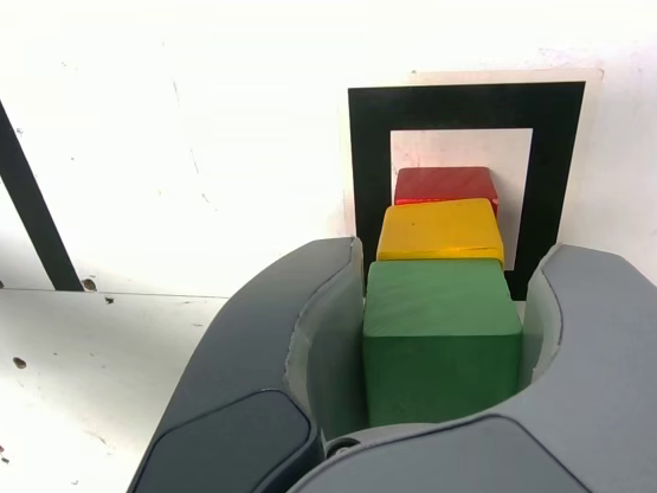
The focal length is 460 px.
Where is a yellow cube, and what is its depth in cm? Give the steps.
Position in the image: (442, 229)
Edge pixels: (382, 227), (499, 231)
Span in pixels = √((499 − 382)² + (231 − 227)²) = 117 px
Physical span ≈ 3.9 cm
Depth = focal length × physical span / span in pixels = 460 × 3.9 / 117 = 15.3 cm
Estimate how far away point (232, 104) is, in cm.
20.8
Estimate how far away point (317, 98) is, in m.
0.202
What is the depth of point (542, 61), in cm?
18.3
